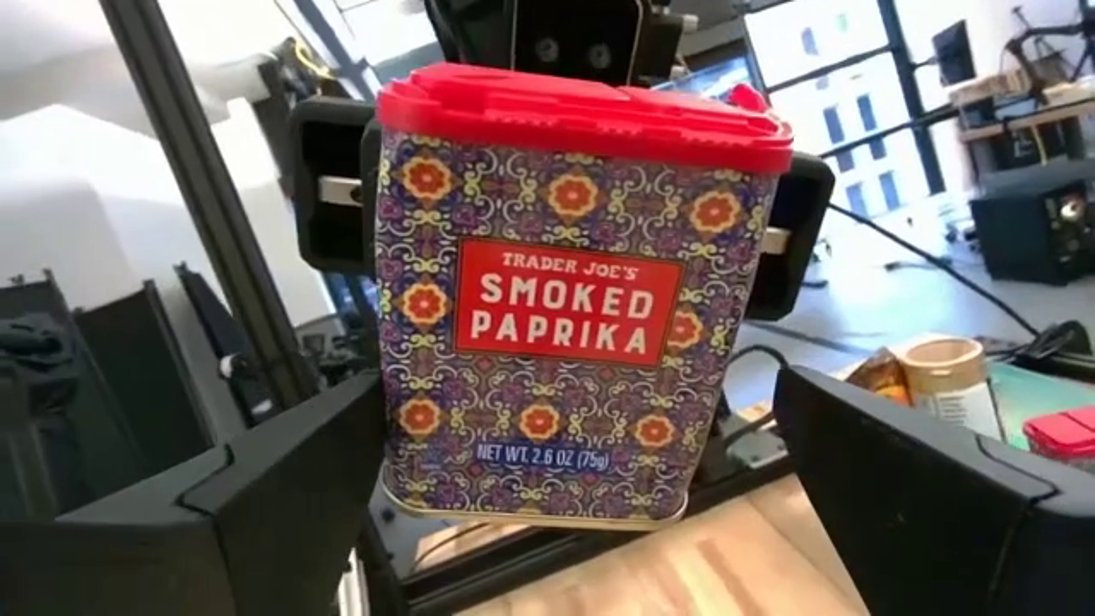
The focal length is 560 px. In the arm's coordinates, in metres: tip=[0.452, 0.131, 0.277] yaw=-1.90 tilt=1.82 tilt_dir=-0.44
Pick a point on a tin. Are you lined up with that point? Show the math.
Tin: at (574, 291)
Where the gripper would land if lowered straight down: (626, 467)
Offset right in the picture ≈ 0.004 m
Offset up in the picture ≈ -0.020 m (as if seen from straight overhead; perspective puts the point's pixel above the landing spot)
Picture right, in the arm's axes = (cos(yaw), sin(yaw)) = (cos(-1.90), sin(-1.90)) = (-0.323, -0.946)
Picture up, in the arm's axes = (-sin(yaw), cos(yaw)) = (0.946, -0.323)
Move = offset right × picture right + offset up × picture up = 0.004 × (-0.323, -0.946) + (-0.020) × (0.946, -0.323) = (-0.020, 0.003) m
New position = tip + move = (0.452, 0.131) + (-0.020, 0.003) = (0.432, 0.134) m
Length of the move = √((-0.020)² + 0.003²) = 0.02022 m
Lined up (within 0.02 m)? 0.02022 ≥ 0.02, so no
